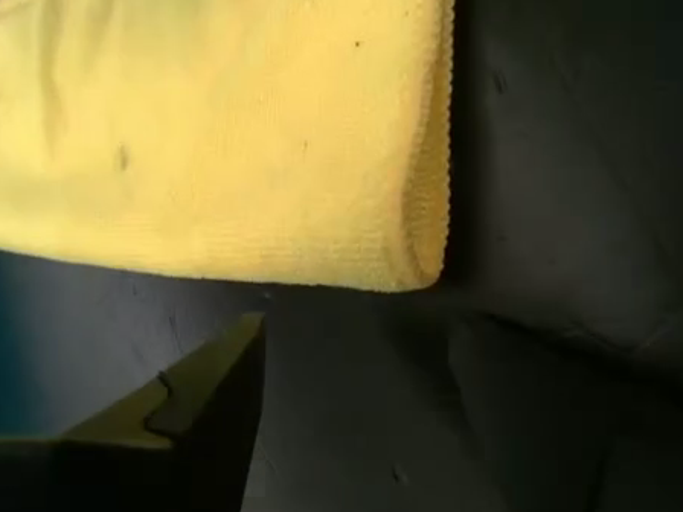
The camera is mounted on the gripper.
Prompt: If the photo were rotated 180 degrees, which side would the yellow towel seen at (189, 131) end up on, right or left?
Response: right

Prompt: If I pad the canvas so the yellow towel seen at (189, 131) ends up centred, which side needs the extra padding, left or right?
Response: left

